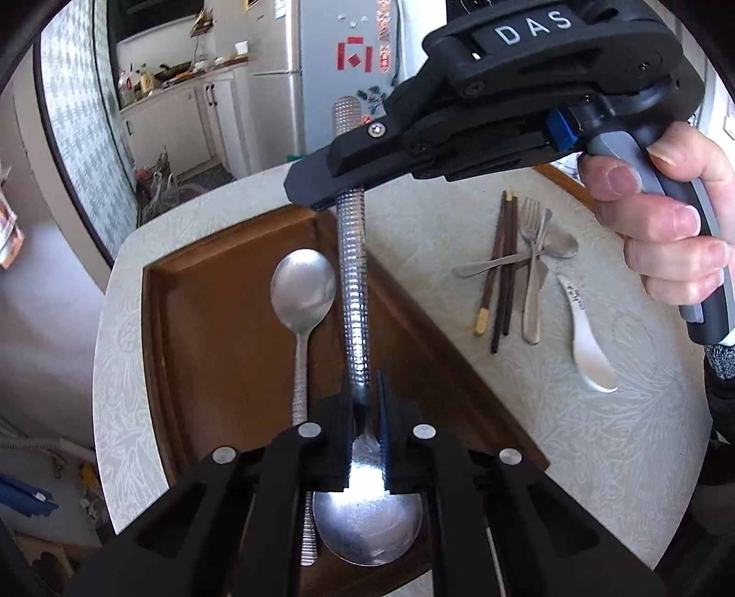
Could you estimate how far pixel (225, 364) is from the camera in millimeters?
The camera is 161mm from pixel (225, 364).
Relative to the camera, is the brown wooden tray at pixel (207, 331) farther off than the ribbed handle at pixel (354, 294)?
yes
What depth would a depth sensor at the camera report for the small spoon at pixel (561, 244) in millimeters?
About 257mm from the camera.
